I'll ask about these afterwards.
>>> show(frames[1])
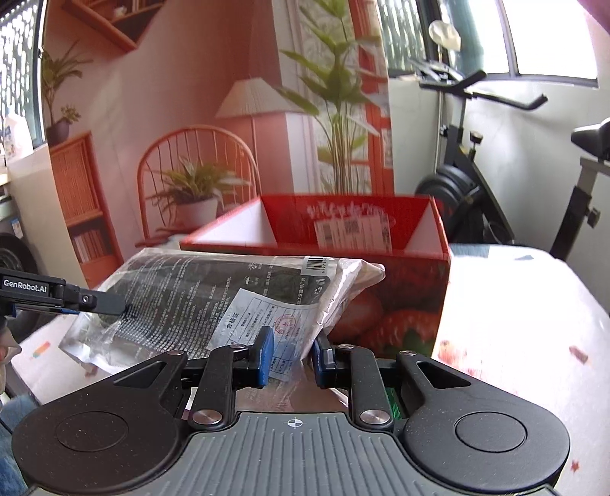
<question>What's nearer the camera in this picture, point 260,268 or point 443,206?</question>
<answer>point 260,268</answer>
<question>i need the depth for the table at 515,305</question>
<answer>332mm</answer>
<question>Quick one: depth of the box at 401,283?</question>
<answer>249mm</answer>
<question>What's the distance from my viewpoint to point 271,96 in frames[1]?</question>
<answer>801mm</answer>
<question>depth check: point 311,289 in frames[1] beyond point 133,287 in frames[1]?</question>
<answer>no</answer>
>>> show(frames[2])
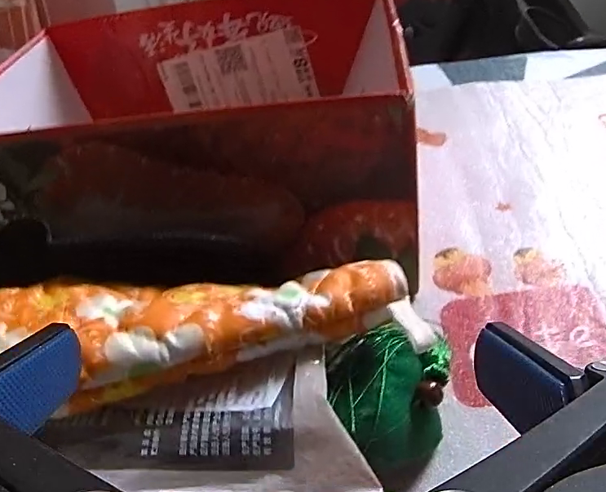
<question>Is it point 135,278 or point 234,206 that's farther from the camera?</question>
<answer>point 234,206</answer>
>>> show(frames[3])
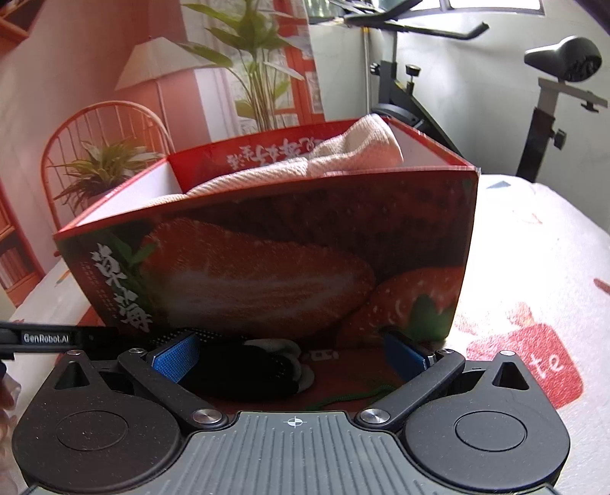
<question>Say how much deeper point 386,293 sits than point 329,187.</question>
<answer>34mm</answer>
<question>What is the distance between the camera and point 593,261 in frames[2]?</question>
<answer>355mm</answer>
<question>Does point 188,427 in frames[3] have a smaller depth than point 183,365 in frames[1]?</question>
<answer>yes</answer>
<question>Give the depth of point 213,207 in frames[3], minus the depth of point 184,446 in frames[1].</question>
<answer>99mm</answer>
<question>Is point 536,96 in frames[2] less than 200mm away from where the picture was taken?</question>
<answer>no</answer>
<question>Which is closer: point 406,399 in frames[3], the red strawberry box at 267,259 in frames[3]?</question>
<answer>point 406,399 in frames[3]</answer>
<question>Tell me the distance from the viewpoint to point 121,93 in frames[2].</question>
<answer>529mm</answer>
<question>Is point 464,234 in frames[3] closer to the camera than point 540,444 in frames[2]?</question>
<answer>no</answer>
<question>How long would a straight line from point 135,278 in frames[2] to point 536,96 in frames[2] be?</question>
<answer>432mm</answer>
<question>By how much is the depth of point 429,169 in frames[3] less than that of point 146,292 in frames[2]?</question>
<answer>121mm</answer>
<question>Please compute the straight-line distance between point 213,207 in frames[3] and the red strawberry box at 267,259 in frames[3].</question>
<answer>42mm</answer>
